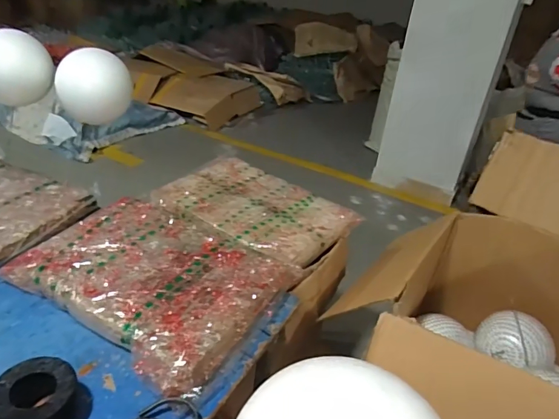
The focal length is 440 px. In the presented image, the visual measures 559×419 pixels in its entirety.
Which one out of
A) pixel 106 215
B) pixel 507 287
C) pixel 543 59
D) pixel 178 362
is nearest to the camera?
pixel 178 362

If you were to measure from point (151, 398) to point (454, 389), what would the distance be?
570mm

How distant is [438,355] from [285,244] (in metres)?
0.435

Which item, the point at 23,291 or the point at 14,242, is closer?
the point at 23,291

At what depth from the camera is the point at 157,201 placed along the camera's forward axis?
129.6 cm

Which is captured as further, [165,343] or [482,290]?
[482,290]

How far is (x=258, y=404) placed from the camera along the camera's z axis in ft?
1.231

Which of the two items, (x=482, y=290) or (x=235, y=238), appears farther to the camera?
(x=482, y=290)

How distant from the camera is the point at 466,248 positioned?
1533 mm

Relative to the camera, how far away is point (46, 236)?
1065mm

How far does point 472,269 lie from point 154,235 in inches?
43.54

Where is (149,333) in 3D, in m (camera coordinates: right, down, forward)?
(-0.237, 0.226, 0.784)

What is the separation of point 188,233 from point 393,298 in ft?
1.653

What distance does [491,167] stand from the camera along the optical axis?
1.428 meters

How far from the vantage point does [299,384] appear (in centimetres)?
36.7

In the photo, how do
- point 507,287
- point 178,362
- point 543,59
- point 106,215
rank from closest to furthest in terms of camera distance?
point 178,362
point 106,215
point 507,287
point 543,59

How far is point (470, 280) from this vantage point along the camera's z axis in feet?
5.135

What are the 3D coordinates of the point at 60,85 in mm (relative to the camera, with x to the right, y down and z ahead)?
(-599, -340, 1159)

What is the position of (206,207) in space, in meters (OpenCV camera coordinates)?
(-0.213, -0.006, 1.251)

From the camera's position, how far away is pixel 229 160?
155.2cm

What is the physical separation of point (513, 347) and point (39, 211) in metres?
1.334

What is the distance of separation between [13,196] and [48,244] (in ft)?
0.943

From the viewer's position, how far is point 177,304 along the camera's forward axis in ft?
2.753
